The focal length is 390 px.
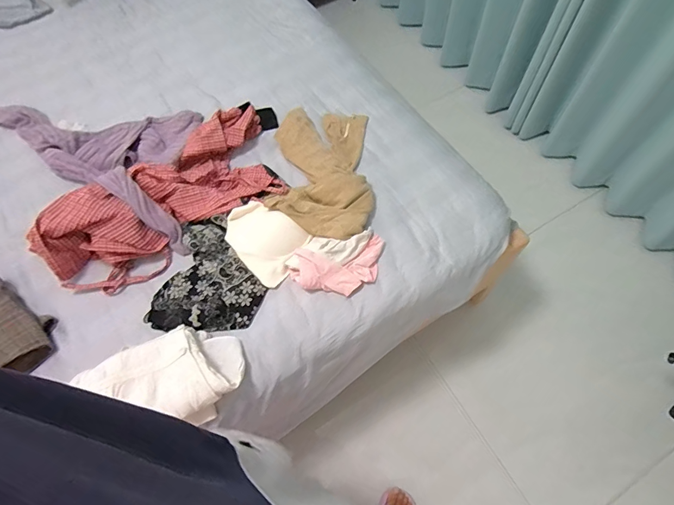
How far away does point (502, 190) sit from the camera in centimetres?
174.9

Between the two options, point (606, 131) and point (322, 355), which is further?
point (606, 131)

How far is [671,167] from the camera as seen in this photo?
1181 millimetres

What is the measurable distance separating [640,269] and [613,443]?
574mm

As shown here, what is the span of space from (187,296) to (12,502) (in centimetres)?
64.1

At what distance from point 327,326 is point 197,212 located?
408 mm

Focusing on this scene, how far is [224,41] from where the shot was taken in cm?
127.3

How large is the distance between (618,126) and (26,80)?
6.424 ft

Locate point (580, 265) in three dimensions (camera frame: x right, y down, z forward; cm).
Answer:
(88.0, 4.8, 134.6)

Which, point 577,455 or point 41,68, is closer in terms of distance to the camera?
point 577,455

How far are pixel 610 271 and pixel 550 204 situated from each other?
40.8cm

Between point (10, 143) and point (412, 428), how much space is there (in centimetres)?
149.0

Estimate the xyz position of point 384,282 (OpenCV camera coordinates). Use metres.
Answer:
(0.102, 0.064, 0.824)

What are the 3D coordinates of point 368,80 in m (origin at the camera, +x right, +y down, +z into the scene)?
(0.097, -0.515, 1.151)

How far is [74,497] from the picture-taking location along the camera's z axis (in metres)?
0.207

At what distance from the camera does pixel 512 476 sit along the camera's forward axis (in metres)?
1.142

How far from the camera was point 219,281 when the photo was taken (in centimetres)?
82.7

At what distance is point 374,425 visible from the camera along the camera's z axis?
1319 mm

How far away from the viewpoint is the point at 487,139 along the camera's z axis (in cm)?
172.9

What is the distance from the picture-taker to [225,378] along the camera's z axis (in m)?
0.721

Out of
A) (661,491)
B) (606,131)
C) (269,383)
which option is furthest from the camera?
(606,131)

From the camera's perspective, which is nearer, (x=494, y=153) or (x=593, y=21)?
(x=593, y=21)

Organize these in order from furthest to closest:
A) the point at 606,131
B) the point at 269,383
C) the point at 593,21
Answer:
the point at 606,131
the point at 593,21
the point at 269,383
